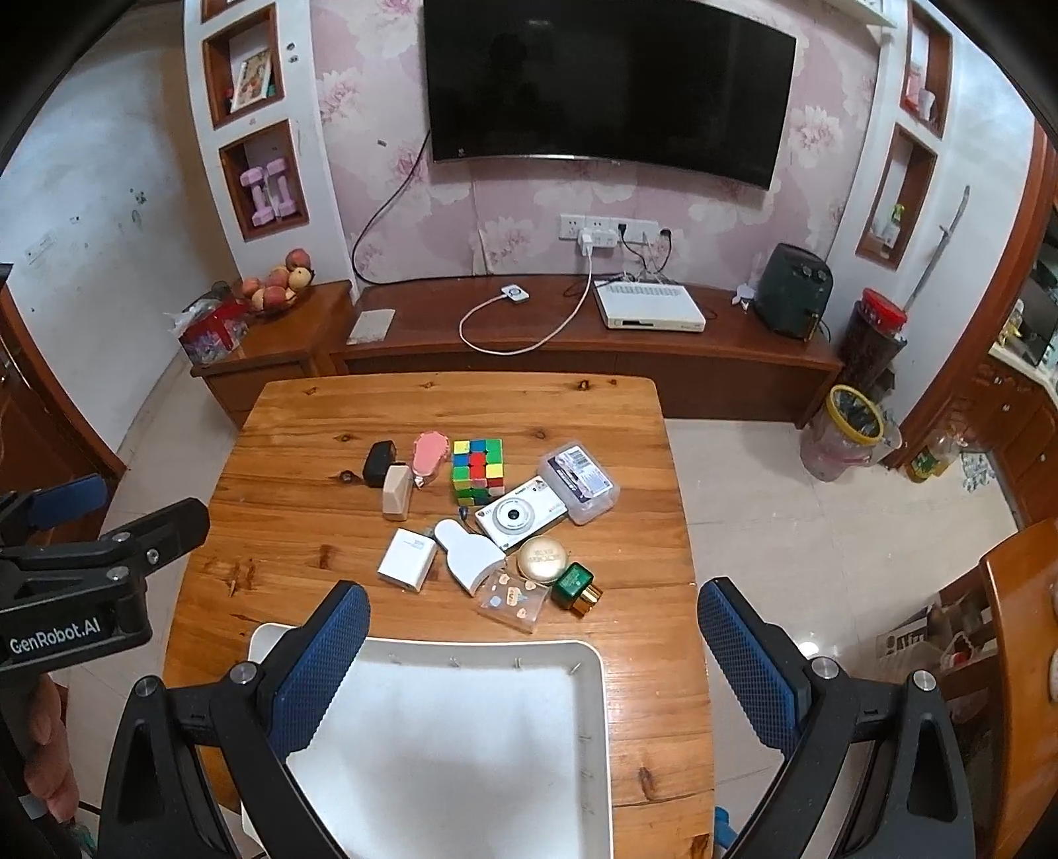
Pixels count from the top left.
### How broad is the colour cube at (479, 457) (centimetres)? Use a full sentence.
To fit around the colour cube at (479, 457), the fingers should spread 5.3 centimetres.

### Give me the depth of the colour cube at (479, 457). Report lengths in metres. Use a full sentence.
The colour cube at (479, 457) sits 0.432 metres from the camera.

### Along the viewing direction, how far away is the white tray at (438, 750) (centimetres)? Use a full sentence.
Along the camera's viewing axis, the white tray at (438, 750) is 30.1 centimetres out.

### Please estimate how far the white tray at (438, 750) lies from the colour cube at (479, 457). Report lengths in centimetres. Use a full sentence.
The distance of the white tray at (438, 750) from the colour cube at (479, 457) is about 30.1 centimetres.

